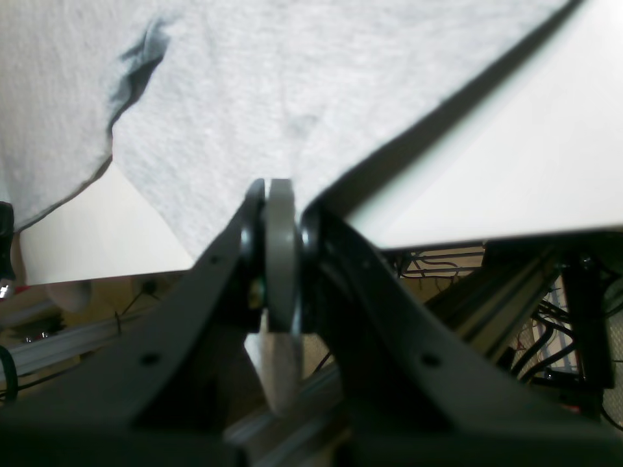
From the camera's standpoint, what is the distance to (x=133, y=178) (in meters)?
0.193

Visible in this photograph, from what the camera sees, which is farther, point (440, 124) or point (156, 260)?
point (156, 260)

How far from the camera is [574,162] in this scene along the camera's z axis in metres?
0.078

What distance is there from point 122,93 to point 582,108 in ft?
0.657

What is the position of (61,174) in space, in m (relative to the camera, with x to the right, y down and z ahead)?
(-0.200, -0.048, 0.270)

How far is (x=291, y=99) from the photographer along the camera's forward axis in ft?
0.394

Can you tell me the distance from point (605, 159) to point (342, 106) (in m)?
0.064

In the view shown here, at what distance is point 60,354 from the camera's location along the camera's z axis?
2.592ft

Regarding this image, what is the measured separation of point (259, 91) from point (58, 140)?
22.3cm

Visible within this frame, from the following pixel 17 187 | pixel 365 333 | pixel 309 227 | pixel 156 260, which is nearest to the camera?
pixel 365 333

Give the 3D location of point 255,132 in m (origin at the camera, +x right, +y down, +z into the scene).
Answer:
(-0.021, -0.038, 0.132)

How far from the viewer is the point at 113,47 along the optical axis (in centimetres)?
18.6

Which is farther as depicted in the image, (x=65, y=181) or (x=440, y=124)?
(x=65, y=181)

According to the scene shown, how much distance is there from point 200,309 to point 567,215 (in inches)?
3.18

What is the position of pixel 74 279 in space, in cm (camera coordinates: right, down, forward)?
(-20.6, 4.0, 29.5)

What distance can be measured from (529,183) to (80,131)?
0.862ft

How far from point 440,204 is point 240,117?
82mm

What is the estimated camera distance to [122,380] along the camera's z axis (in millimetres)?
51

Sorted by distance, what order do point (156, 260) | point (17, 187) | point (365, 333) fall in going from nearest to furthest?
point (365, 333) < point (156, 260) < point (17, 187)

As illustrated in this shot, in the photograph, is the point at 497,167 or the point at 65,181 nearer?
the point at 497,167

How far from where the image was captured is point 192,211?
0.163 metres

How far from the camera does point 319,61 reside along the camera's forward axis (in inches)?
4.41

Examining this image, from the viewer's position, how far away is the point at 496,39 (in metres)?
0.083
